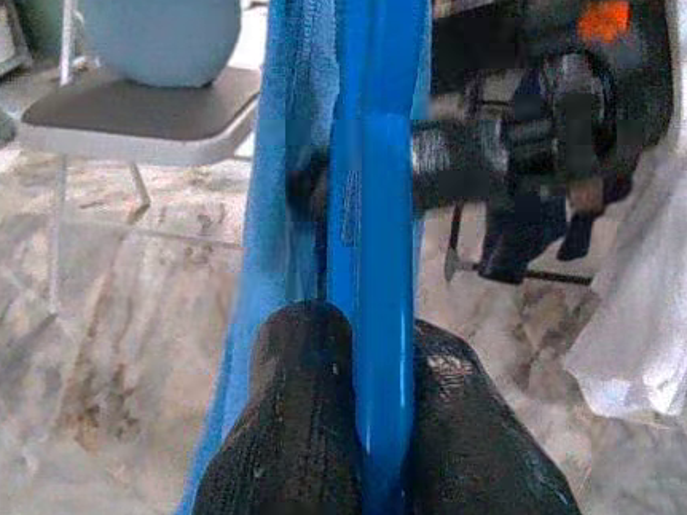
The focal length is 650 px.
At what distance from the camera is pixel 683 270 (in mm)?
830

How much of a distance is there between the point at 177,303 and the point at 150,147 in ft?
1.254

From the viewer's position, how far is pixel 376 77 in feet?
0.255

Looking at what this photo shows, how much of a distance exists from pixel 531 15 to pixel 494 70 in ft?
0.063

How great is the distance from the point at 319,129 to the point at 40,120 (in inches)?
39.16

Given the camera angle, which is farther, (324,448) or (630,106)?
(630,106)

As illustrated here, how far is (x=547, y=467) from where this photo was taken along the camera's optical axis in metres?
0.063

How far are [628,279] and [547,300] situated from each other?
1.379 ft

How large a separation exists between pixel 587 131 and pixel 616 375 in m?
0.889

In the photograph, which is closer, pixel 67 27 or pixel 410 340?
pixel 410 340

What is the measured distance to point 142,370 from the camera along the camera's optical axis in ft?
3.638

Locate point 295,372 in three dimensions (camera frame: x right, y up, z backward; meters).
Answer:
(-0.005, -0.013, -0.070)

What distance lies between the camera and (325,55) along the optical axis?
14.8 centimetres

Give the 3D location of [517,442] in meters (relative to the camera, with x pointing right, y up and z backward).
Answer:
(0.017, -0.019, -0.064)

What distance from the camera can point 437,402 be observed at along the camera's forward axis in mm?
69

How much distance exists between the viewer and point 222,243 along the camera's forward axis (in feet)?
4.625

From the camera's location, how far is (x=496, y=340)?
4.012 ft

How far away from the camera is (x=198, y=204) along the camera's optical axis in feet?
5.014

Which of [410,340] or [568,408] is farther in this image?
[568,408]

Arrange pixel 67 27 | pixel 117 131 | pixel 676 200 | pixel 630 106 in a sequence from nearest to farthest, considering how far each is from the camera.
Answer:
pixel 630 106 → pixel 676 200 → pixel 117 131 → pixel 67 27

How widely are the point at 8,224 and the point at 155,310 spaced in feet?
1.611

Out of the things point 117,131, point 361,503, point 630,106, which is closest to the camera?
point 361,503

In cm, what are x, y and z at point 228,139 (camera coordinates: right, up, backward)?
(-17.6, 17.9, -99.1)
